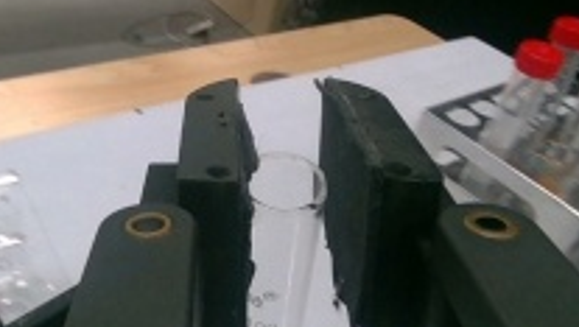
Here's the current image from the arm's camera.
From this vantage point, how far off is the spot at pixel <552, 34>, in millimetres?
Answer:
Around 348 mm
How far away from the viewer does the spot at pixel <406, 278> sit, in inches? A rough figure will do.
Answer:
Around 3 in
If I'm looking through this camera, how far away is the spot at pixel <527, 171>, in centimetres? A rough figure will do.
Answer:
Around 33 cm
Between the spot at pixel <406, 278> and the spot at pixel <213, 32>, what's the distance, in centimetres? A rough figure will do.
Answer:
Around 207 cm
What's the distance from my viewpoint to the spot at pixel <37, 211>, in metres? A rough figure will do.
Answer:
Around 0.33 m
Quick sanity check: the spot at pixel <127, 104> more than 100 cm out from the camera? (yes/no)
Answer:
No
